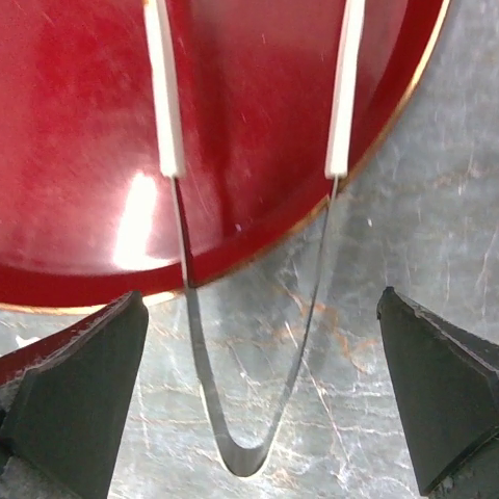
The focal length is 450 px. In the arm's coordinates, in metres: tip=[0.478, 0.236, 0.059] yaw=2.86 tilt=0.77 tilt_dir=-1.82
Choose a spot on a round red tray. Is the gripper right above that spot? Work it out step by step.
Round red tray: pixel (1, 192)
Spot straight below the gripper: (267, 275)
Error right in the picture ≈ -0.116 m
Error up in the picture ≈ 0.037 m
Picture right, in the arm's axes = (cos(yaw), sin(yaw)) = (cos(2.86), sin(2.86)) = (-0.961, 0.278)
Picture up, in the arm's axes = (-sin(yaw), cos(yaw)) = (-0.278, -0.961)
Move = error right × picture right + error up × picture up = -0.116 × (-0.961, 0.278) + 0.037 × (-0.278, -0.961) = (0.101, -0.068) m
New position = tip + move = (0.478, 0.236) + (0.101, -0.068) = (0.579, 0.168) m
Distance to move = √(0.101² + (-0.068)²) = 0.122 m
Lined up (within 0.02 m)? 0.122 ≥ 0.02, so no
